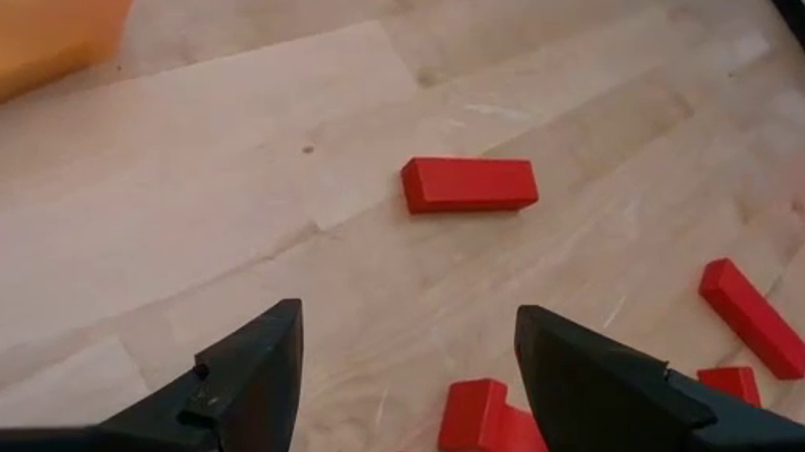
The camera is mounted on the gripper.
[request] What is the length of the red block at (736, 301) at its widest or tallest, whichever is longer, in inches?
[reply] 3.7 inches
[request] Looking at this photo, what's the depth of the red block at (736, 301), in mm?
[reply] 335 millimeters
